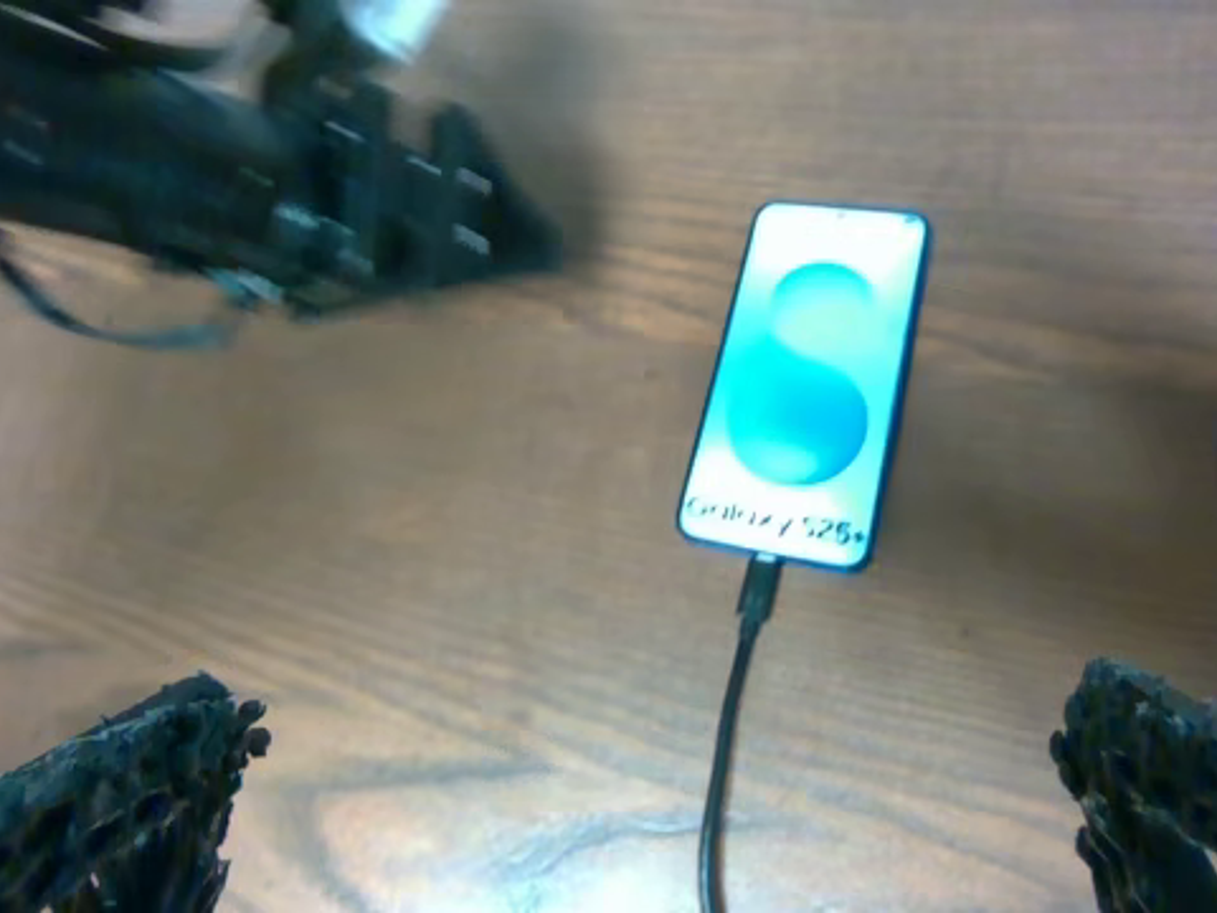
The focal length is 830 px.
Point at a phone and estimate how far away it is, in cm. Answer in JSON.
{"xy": [810, 379], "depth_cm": 33.4}
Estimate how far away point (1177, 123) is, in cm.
34.6
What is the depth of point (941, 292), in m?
0.34
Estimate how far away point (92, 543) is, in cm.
39.3
